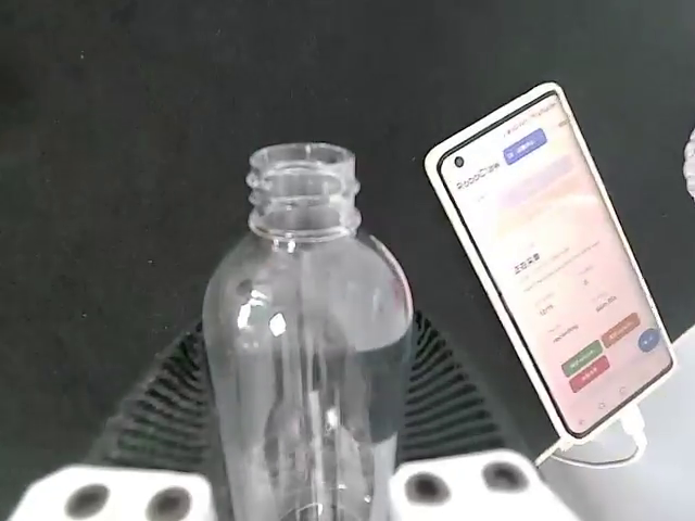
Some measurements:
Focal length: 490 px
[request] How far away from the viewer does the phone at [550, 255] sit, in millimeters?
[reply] approx. 223 mm
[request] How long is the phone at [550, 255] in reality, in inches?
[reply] approx. 6.1 in
